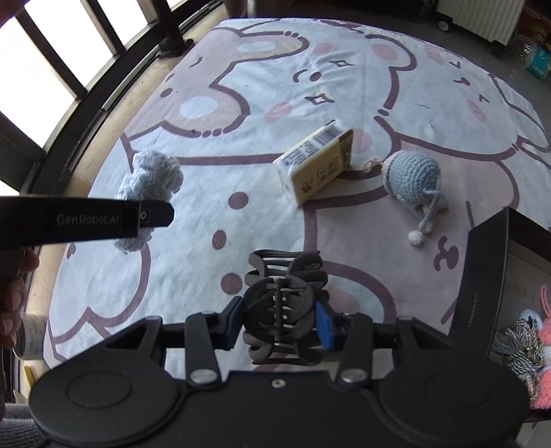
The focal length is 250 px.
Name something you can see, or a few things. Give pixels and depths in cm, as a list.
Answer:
- open black box (482, 272): 16.0 cm

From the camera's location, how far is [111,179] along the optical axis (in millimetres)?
300

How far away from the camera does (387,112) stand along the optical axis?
0.896 feet

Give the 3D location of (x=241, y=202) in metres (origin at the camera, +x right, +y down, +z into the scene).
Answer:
(-0.037, -0.028, 0.253)

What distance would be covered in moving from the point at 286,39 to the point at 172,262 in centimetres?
40.9

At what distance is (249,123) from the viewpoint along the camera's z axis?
28.8 centimetres

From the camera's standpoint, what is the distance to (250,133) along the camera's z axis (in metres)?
0.283

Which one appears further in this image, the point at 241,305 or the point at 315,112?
the point at 315,112

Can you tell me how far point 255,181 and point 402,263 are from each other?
16.8 cm

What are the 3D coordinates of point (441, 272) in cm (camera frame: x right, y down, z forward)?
(15.8, 4.0, 20.3)

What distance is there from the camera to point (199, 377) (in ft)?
0.171

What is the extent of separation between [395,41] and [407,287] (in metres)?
0.424

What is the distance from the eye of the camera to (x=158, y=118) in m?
0.326

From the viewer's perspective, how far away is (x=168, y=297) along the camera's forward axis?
0.229 meters

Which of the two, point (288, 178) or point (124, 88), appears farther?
point (124, 88)

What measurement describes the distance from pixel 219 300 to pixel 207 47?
467mm

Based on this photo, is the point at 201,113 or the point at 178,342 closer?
the point at 178,342

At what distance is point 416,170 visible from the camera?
0.617 ft
